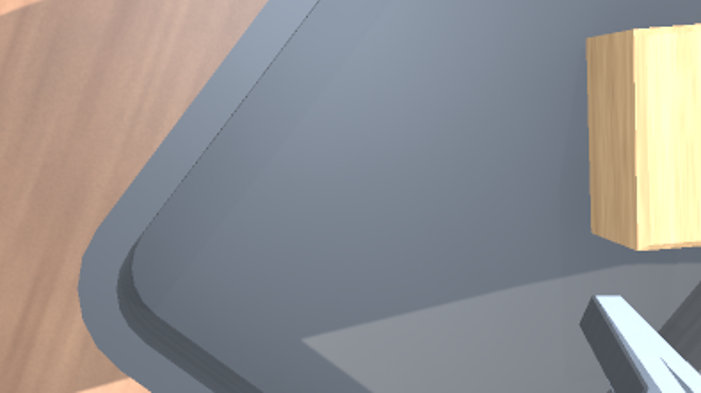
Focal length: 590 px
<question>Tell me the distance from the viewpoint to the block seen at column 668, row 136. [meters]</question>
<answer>I'd estimate 0.121 m.</answer>
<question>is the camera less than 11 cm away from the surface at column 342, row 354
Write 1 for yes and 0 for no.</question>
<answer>0</answer>
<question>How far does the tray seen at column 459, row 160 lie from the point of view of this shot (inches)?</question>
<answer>Approximately 5.3 in.</answer>
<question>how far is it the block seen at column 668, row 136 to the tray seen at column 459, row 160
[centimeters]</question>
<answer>Close to 3.8 cm.</answer>
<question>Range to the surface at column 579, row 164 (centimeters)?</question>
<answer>The camera is 13.9 cm from the surface at column 579, row 164.</answer>
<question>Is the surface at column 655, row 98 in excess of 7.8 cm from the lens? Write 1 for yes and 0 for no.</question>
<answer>1</answer>
